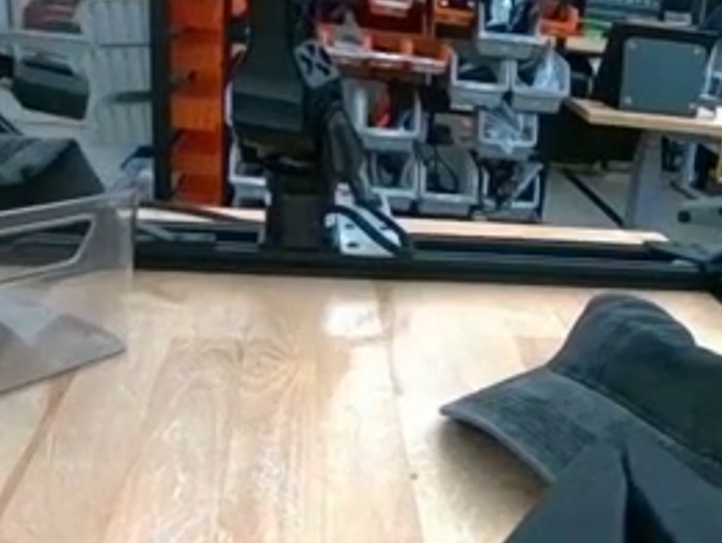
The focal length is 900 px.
Of point (474, 164) and point (325, 62), the one sitting further away is point (474, 164).
Measured from the camera, the closer of point (12, 314) and point (200, 34) is point (12, 314).
In camera coordinates, point (134, 98) has a depth of 2.75 meters.
The range from the camera to point (659, 98) is 2.37 meters.
The segment joining point (325, 62) and point (474, 164) has a length of 1.72 meters.
